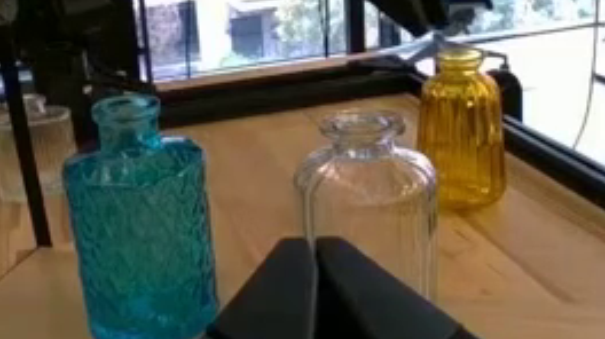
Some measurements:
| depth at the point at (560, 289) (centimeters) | 45.5 |
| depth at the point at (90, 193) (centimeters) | 31.6 |
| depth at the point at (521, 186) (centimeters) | 59.1 |
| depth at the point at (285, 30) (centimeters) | 334.7 |
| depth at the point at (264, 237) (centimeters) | 53.4 |
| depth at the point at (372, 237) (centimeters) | 30.4 |
